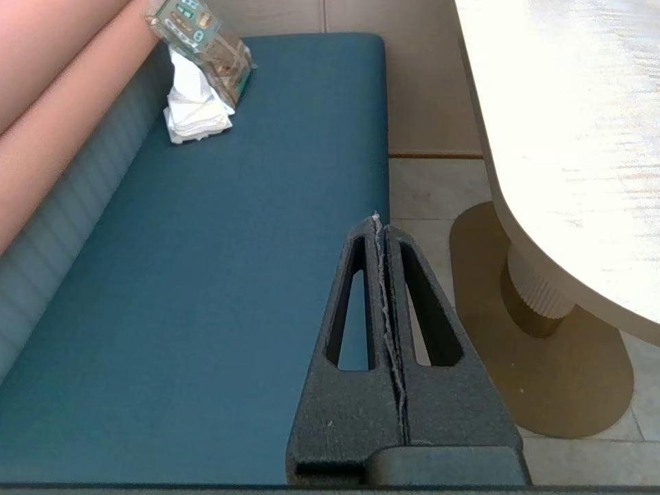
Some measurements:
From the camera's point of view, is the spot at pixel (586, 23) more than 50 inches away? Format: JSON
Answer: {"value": false}
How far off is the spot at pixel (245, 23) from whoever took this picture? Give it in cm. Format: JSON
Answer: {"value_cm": 133.8}
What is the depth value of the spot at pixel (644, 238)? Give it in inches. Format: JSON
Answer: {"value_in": 13.0}
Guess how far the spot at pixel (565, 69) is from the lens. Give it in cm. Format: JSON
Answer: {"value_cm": 50.5}
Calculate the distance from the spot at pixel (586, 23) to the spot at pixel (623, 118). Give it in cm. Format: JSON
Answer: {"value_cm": 22.8}
